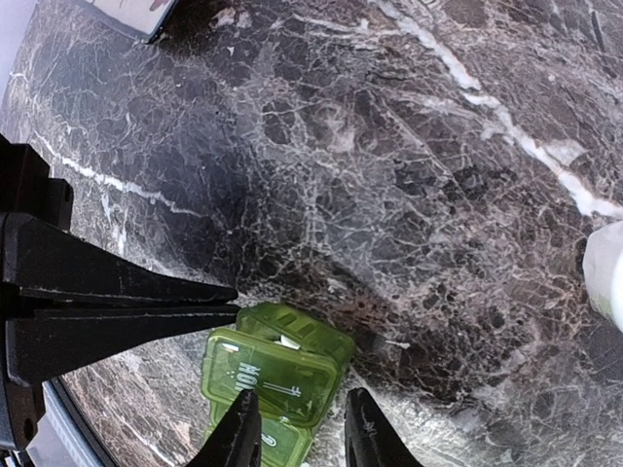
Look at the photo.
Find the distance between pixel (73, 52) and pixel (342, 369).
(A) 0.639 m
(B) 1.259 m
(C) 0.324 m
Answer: C
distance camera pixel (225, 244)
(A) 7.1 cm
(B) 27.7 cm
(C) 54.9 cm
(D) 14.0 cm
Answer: D
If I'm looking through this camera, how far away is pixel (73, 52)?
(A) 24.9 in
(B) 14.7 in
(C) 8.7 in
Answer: C
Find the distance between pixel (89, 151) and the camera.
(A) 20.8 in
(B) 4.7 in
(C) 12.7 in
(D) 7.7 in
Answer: D
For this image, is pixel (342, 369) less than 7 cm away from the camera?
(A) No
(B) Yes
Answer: A
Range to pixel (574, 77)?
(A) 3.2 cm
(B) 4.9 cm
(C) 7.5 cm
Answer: C
